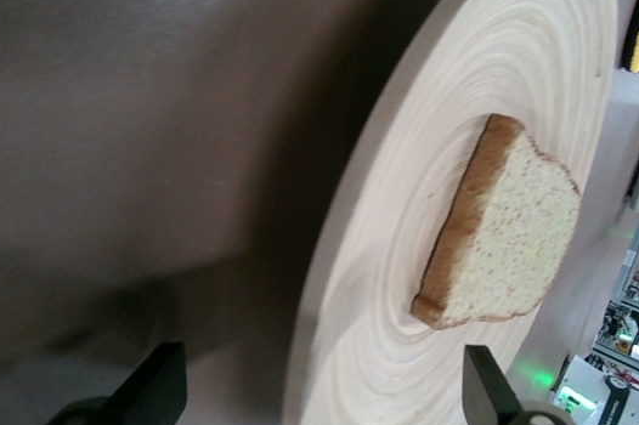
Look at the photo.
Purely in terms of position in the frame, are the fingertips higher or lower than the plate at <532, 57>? Lower
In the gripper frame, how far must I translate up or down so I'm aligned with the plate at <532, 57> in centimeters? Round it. up: 13
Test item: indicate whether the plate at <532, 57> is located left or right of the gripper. right
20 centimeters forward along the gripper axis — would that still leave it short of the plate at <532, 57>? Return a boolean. False
